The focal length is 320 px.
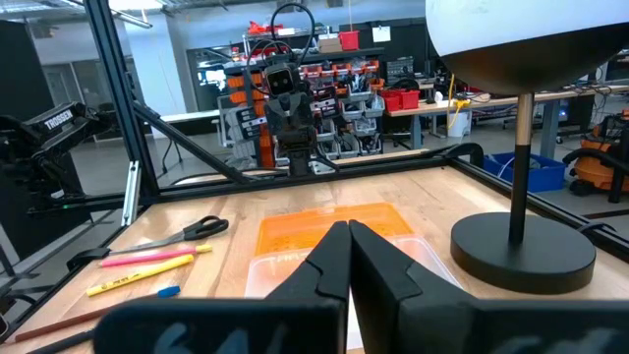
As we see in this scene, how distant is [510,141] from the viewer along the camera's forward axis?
3.428 metres

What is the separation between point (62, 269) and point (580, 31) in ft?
9.039

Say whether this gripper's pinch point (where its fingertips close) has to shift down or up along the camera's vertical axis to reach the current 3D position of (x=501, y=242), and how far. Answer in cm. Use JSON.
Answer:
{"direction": "down", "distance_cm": 5.9}

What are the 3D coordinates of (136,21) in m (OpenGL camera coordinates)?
(-2.399, 2.096, -4.197)

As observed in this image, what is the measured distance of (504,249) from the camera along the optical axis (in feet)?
1.205

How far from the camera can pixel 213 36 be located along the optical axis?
445.2 cm

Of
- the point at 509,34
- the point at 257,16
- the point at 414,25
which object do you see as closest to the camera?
the point at 509,34

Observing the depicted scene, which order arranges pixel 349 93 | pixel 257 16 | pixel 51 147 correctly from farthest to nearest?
1. pixel 257 16
2. pixel 349 93
3. pixel 51 147

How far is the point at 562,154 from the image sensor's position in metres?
2.863

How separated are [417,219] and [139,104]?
0.607 metres

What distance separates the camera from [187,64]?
14.724 ft

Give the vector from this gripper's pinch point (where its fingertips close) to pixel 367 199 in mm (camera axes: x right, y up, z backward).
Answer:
(90, -22, -514)

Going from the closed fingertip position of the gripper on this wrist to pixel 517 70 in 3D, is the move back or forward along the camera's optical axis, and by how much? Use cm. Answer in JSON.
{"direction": "forward", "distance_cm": 18.2}

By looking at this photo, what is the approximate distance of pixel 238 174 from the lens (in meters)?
0.748

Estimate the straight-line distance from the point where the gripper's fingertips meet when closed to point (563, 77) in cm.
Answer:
30.3

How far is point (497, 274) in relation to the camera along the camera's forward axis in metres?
0.348

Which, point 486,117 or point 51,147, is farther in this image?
point 486,117

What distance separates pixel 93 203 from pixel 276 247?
1.728 ft

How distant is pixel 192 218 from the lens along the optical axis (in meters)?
0.628

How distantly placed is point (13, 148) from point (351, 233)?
0.826 meters

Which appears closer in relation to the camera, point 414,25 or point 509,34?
point 509,34

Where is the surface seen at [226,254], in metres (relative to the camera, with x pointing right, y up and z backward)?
(-0.136, -0.115, -0.482)

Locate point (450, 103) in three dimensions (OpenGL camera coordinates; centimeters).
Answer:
(96.1, 53.2, -225.9)

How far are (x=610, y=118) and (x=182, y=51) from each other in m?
4.740

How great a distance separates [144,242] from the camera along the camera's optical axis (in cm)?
55.1

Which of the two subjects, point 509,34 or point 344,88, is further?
point 344,88

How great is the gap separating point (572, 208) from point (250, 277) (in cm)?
250.2
